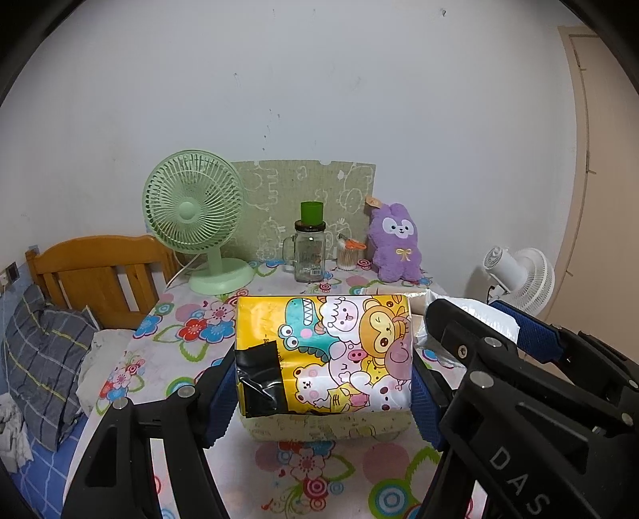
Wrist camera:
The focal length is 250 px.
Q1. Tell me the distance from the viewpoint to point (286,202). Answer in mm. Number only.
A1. 646

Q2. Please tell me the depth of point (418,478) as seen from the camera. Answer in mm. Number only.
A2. 198

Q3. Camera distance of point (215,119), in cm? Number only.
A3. 50.6

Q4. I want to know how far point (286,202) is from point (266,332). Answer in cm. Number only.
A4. 60.3

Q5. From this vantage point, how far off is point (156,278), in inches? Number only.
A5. 26.8

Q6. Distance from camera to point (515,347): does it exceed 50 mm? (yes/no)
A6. Yes.

